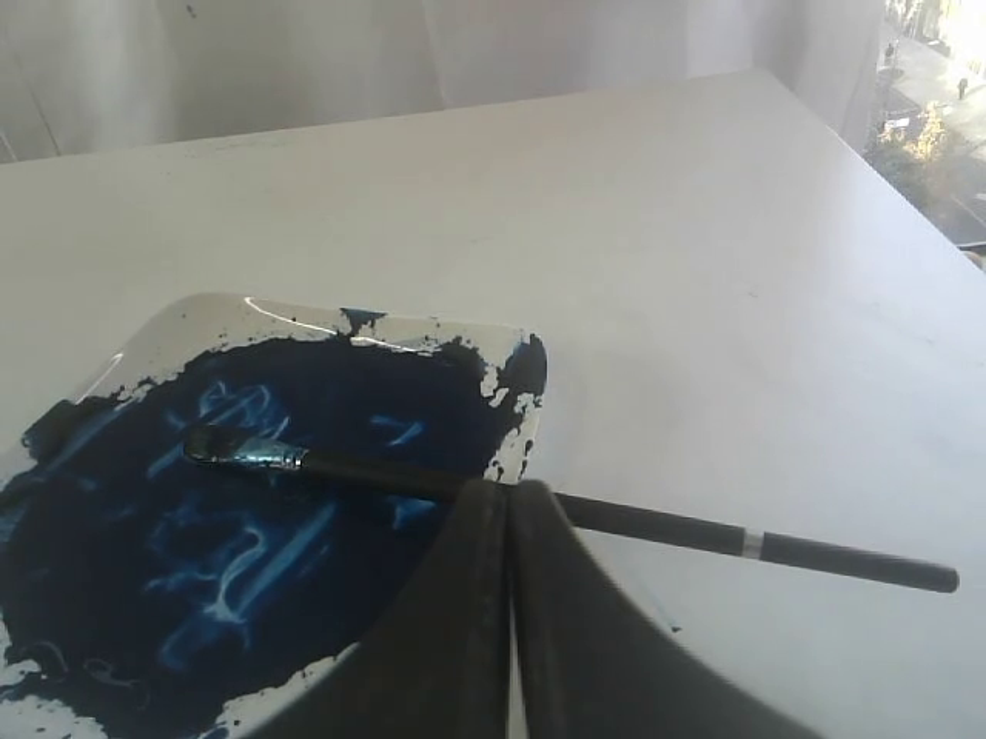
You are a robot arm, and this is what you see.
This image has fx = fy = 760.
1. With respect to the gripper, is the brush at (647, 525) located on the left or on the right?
right
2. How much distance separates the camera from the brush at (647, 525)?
0.303m
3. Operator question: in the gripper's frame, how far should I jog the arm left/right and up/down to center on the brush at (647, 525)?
right 0.062m and down 0.103m
